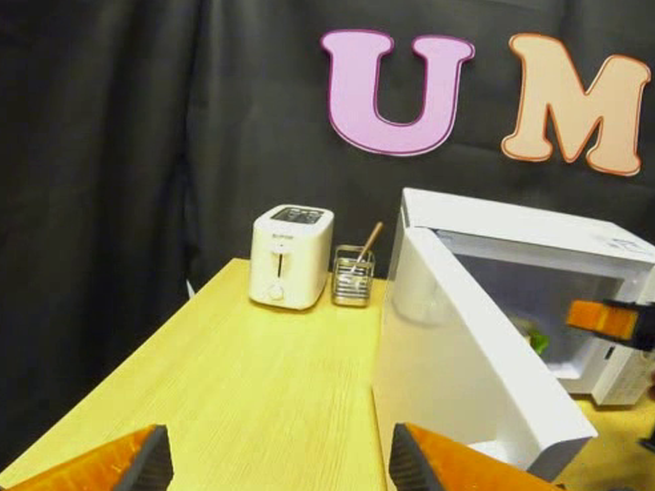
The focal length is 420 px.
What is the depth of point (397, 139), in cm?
83.5
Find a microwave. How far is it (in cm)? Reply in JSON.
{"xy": [563, 260], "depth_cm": 41.1}
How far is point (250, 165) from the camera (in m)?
0.92
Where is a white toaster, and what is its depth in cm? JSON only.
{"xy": [290, 257], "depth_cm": 67.8}
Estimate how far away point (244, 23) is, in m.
0.81
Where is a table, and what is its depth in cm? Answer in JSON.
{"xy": [257, 399], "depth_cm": 46.8}
